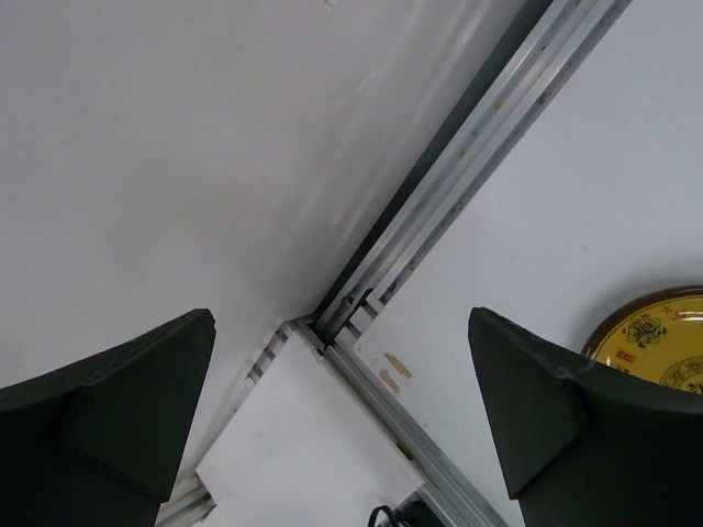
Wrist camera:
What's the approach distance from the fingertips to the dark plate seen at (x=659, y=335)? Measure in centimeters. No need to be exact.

The dark plate seen at (x=659, y=335) is 6 centimeters ahead.

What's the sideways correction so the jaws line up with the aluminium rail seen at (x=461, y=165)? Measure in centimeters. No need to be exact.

Estimate: 10 centimeters right.

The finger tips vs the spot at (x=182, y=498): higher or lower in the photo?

The finger tips are higher in the photo.

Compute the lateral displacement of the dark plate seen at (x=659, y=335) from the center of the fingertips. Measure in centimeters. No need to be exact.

20 centimeters right to line up with the dark plate seen at (x=659, y=335).

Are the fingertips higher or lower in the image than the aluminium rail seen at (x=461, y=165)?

The fingertips are lower in the image.

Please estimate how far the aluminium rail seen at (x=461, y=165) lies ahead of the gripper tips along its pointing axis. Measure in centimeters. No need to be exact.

Close to 22 centimeters.

